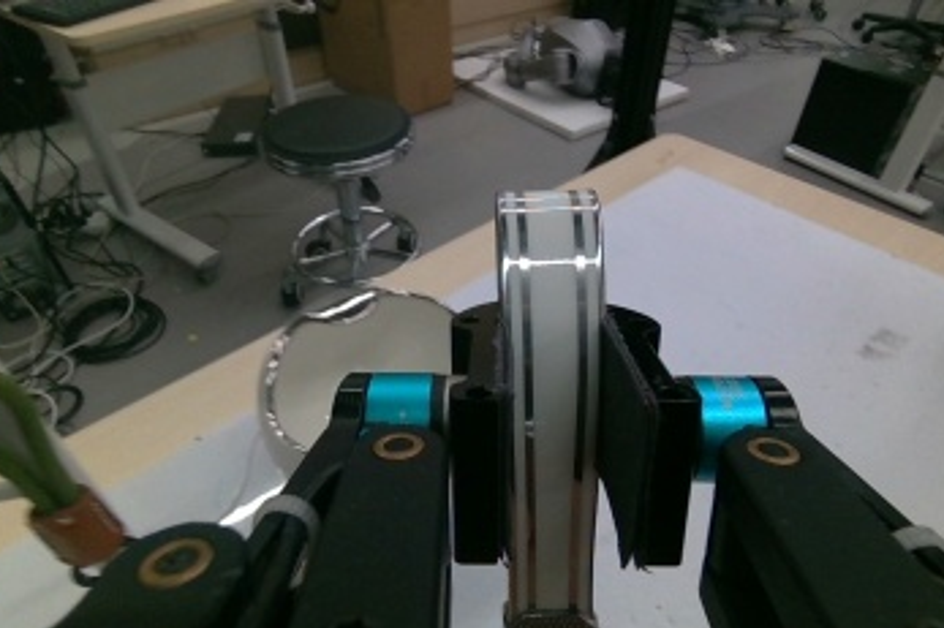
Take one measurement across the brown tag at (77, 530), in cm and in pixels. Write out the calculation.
Real size ≈ 2.4 cm
Opposite edges: (55, 550), (103, 507)
Apparent size = sqrt((103 - 55)^2 + (550 - 507)^2) = 64 px
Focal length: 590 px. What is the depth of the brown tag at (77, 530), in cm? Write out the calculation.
Distance from the camera = focal length * real size / apparent size = 590 * 2.4 / 64 = 22.1 cm
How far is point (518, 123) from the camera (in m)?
2.318
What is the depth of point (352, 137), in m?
1.191
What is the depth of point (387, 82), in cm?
226.5
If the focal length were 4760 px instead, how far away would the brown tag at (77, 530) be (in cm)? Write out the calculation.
Distance from the camera = focal length * real size / apparent size = 4760 * 2.4 / 64 = 178.5 cm
